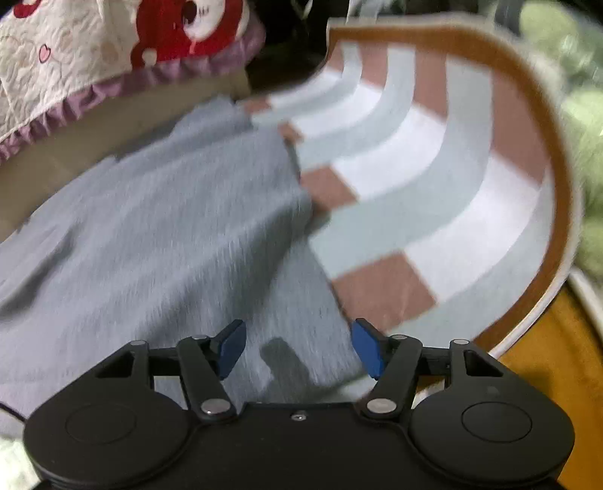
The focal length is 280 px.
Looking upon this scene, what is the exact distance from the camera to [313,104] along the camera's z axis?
382 mm

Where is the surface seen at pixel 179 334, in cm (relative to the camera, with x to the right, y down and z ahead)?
(-8.7, 6.0, 18.8)

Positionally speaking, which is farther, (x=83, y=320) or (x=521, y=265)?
(x=83, y=320)

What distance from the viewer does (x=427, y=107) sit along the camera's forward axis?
229 millimetres

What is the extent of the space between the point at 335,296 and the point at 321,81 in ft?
1.33

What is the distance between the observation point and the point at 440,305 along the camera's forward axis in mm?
171

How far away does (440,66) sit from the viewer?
17.7 centimetres

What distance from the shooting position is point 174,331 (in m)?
0.19

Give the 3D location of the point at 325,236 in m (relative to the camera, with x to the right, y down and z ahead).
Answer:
(0.025, -0.015, 0.230)

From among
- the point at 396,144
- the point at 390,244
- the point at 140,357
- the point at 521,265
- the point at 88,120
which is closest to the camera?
the point at 140,357

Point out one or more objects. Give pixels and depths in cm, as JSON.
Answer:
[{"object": "checked desk", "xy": [434, 196], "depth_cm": 22.0}]

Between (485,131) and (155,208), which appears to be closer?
(485,131)

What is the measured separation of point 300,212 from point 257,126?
0.692 ft

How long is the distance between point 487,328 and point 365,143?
0.24 m

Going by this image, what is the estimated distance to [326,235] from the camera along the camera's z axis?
0.23 meters

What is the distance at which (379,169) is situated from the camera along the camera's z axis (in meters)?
0.26

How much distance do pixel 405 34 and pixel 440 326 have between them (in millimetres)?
284

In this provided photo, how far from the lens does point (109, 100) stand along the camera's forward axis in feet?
1.15
